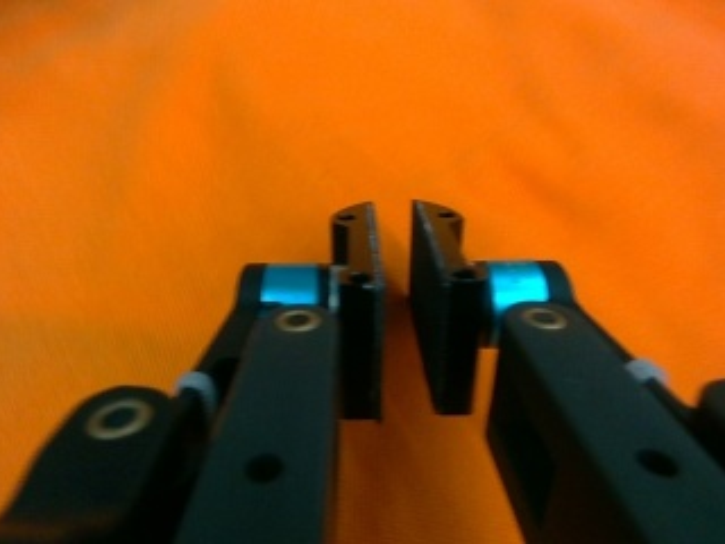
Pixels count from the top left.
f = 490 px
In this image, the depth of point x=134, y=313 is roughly 13 cm.
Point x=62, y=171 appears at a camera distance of 15 cm.
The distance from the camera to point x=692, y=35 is 16 cm.
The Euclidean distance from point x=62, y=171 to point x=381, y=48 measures 11 cm.
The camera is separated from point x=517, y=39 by 16 cm.
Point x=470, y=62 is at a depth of 16 cm.
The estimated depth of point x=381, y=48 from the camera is 17 cm.
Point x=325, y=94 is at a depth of 16 cm.
